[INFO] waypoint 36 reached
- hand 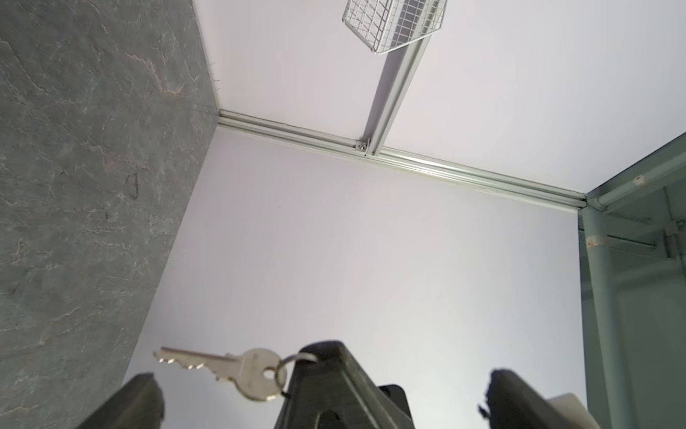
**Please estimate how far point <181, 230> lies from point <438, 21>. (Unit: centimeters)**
around 63.3cm

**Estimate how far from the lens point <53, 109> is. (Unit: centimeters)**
around 31.3cm

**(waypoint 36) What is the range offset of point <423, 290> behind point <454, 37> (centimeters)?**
around 24.4cm

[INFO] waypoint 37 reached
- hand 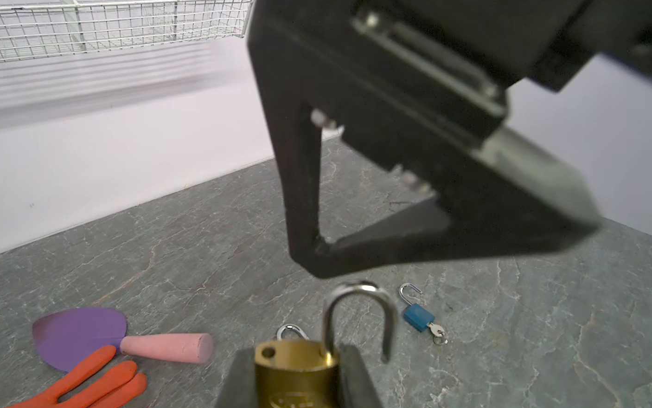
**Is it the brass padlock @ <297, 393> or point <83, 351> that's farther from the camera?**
point <83, 351>

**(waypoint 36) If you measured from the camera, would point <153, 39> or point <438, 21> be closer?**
point <153, 39>

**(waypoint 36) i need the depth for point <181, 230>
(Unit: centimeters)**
around 75.8cm

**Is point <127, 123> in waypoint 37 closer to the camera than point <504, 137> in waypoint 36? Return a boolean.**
true

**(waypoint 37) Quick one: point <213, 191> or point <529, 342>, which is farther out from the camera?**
point <213, 191>

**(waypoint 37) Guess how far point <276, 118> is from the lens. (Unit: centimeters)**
around 7.0cm

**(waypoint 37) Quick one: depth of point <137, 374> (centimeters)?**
around 29.0cm

